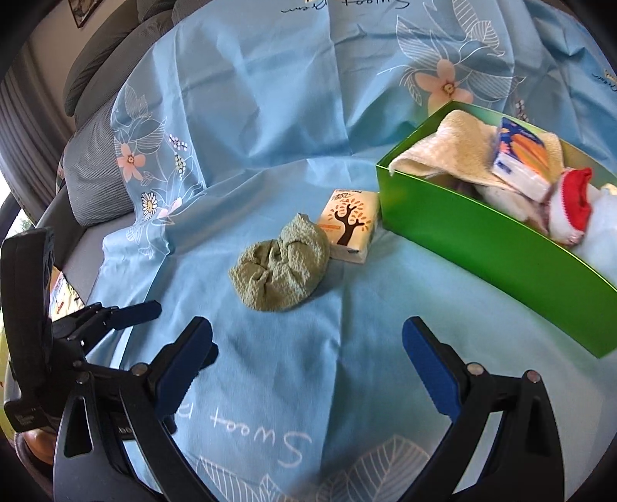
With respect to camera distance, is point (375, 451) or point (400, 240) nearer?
point (375, 451)

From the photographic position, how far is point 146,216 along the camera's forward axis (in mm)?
422

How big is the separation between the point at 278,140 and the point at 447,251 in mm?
271

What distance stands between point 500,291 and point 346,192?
17.3cm

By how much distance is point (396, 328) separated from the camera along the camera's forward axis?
0.524ft

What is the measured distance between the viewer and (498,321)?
0.13 metres

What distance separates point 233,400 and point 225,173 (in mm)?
343

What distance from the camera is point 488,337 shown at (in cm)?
12.8

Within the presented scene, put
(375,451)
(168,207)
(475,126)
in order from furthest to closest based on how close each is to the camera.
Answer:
(168,207) → (475,126) → (375,451)

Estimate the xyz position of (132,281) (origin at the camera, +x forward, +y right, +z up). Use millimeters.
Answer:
(306, -292, -47)

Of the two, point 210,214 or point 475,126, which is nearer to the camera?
point 475,126

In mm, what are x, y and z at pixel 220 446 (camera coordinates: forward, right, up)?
(133, -73, -158)

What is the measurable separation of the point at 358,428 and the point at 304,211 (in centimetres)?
22.9

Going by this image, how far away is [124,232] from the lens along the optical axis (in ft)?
1.05

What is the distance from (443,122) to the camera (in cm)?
15.9

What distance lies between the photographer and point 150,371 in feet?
0.20

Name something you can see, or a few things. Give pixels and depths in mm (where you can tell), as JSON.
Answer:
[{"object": "orange-and-blue tissue pack", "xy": [520, 158]}, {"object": "small tissue pack", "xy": [349, 226], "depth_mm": 205}, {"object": "green box", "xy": [482, 235], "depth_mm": 130}, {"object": "crumpled green cloth", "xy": [281, 264], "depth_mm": 199}, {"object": "cream towel", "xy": [443, 148], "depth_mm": 137}]

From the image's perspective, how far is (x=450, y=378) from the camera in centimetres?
6.3
